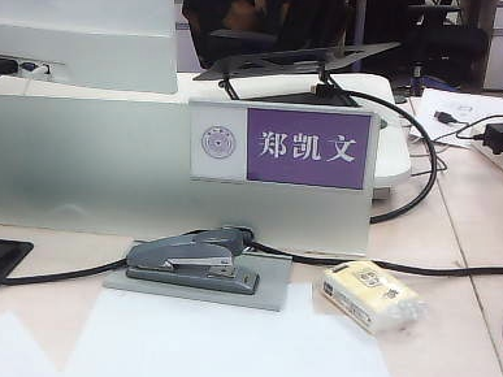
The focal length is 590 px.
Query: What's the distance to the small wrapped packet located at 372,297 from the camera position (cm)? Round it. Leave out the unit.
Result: 53
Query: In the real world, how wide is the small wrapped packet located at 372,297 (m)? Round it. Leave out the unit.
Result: 0.05
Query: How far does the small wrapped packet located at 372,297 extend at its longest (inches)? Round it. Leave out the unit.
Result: 3
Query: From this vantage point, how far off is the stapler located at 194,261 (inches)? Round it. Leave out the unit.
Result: 23
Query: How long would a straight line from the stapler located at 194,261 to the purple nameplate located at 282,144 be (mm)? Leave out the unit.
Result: 147
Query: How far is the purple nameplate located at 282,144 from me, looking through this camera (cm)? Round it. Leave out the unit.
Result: 59
